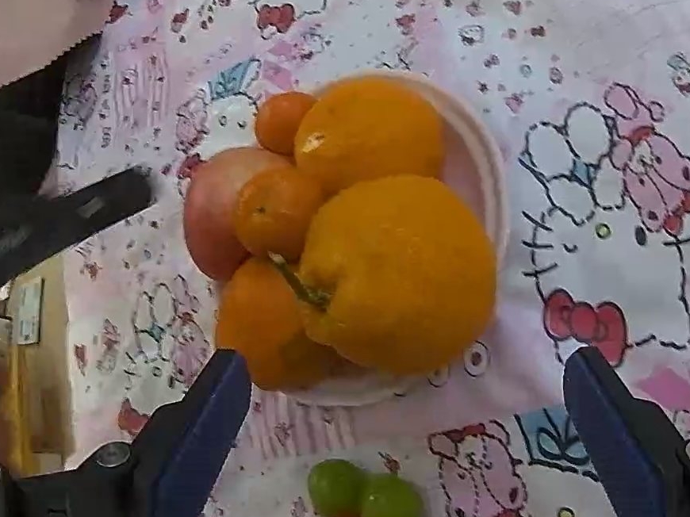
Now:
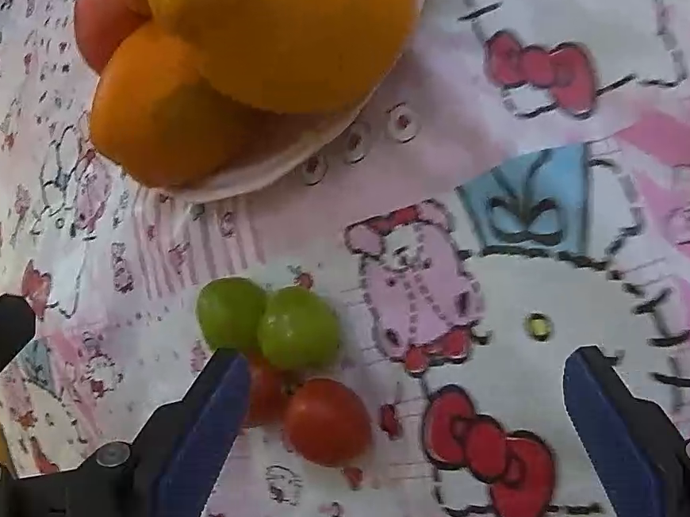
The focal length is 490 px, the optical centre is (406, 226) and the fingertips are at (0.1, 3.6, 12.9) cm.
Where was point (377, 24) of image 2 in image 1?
[466, 328]
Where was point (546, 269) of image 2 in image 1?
[574, 479]
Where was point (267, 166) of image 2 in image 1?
[367, 385]
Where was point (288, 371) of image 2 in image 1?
out of view
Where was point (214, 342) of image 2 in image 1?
[318, 506]
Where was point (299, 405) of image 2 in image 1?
out of view
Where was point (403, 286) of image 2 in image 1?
[470, 479]
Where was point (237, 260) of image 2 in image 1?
[335, 442]
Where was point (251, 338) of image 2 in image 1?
[353, 509]
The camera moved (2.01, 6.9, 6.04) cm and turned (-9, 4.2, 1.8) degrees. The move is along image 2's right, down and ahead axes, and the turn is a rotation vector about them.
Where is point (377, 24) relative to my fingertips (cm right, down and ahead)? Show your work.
Match in image 1: (466, 328)
Lens distortion: small
Corrected for the turn = (466, 328) rotated by (9, -4.2, -1.8) degrees = (431, 248)
Parallax in y = 248 - 24 = 224 px
Pixels from centre = 248 - 226 = 22 px
Depth = (focal length * move down - pixels from centre * move ahead) / parallax = (490 * 6.9 - 22 * 6.04) / 224 = (3381 - 132.88) / 224 = 3248.12 / 224 = 14.5 cm
Right of the camera ≈ -0.9 cm
Down from the camera ≈ -6.4 cm
From the fingertips = (right, down, depth) - fingertips = (-0.9, -6.4, 14.5) - (0.1, 3.6, 12.9) = (-1.0, -10.0, 1.6) cm
Between the fingers? no
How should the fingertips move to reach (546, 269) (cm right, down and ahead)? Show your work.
Match in image 1: (574, 479)
Lens distortion: too large to triangulate
Depth ≈ 15.7 cm
Right of the camera ≈ 4.7 cm
Down from the camera ≈ 1.4 cm
From the fingertips = (right, down, depth) - fingertips = (4.7, 1.4, 15.7) - (0.1, 3.6, 12.9) = (4.6, -2.2, 2.8) cm
Between the fingers? no
